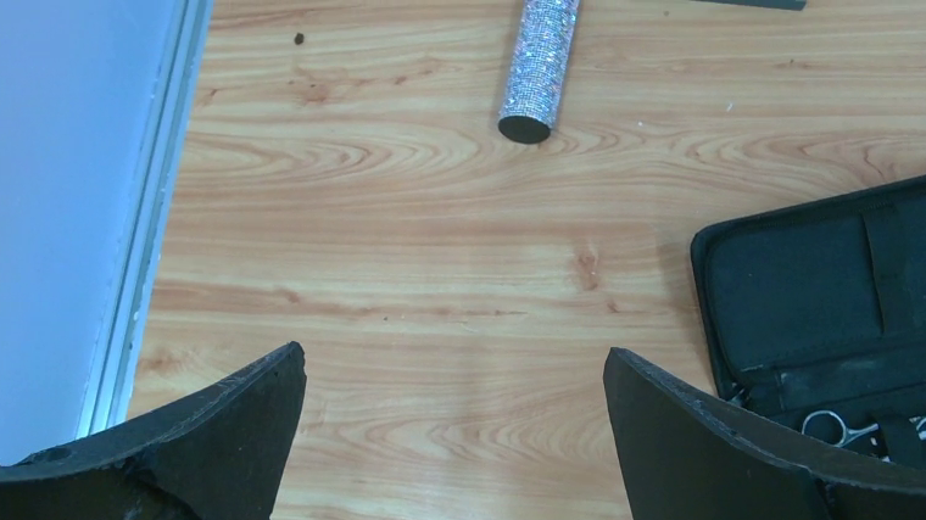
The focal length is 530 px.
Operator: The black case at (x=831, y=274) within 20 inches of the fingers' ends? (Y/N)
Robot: Y
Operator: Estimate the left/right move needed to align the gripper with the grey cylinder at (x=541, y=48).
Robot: right: 2.3 inches
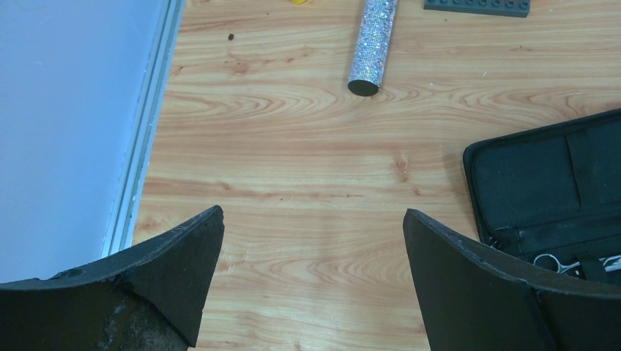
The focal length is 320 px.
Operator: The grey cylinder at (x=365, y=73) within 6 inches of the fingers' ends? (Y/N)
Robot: N
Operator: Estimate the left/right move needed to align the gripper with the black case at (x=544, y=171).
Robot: right: 9.0 inches
